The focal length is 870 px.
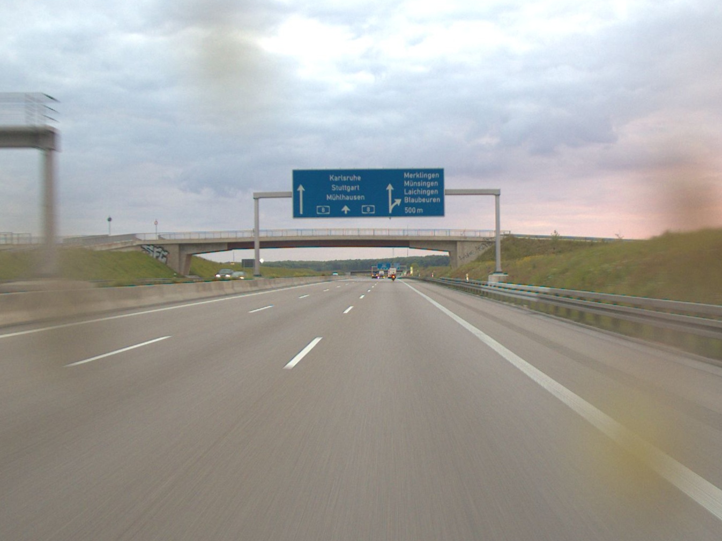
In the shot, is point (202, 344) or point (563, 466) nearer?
point (563, 466)

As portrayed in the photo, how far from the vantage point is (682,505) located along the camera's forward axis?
5678 millimetres

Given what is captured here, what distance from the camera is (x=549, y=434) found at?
816 centimetres

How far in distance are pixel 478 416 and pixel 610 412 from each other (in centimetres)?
155

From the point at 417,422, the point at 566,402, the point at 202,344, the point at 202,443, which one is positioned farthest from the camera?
the point at 202,344

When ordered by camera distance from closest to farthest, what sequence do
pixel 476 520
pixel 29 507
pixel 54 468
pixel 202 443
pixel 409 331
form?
pixel 476 520, pixel 29 507, pixel 54 468, pixel 202 443, pixel 409 331

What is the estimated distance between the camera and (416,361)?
14.8 metres

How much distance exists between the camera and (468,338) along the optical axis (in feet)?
64.9

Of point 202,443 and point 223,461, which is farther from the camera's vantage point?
point 202,443

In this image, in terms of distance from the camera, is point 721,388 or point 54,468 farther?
point 721,388

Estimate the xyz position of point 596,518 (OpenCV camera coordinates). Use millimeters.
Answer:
(1485, 1491, 5390)

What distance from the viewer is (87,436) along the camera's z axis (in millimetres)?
8206

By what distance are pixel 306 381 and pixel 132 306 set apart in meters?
23.1

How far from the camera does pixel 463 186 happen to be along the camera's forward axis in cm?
7299

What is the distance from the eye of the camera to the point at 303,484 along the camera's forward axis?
629cm

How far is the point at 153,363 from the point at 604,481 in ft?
32.0

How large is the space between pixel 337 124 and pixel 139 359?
193ft

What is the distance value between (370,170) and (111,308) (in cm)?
4411

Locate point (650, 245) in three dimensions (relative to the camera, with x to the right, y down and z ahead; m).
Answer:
(13.78, -1.16, 40.51)

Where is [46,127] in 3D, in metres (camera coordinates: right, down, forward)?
(-10.15, -4.43, 28.59)

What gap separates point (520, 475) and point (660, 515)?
1.29 metres

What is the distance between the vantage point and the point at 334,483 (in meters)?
6.32

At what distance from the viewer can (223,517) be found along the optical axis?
5556 millimetres
